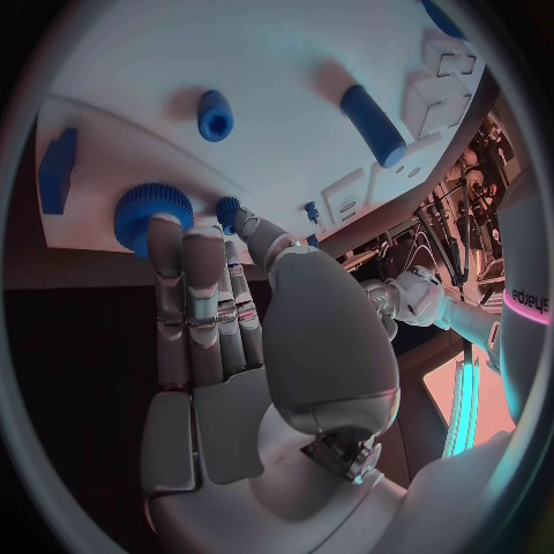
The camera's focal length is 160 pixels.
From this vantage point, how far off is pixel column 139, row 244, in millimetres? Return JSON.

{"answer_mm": 86}

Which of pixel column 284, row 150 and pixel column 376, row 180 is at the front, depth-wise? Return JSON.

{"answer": "pixel column 284, row 150"}

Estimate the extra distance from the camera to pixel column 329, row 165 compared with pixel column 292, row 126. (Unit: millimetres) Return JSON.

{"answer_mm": 44}

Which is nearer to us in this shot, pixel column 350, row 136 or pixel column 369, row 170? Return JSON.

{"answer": "pixel column 350, row 136"}

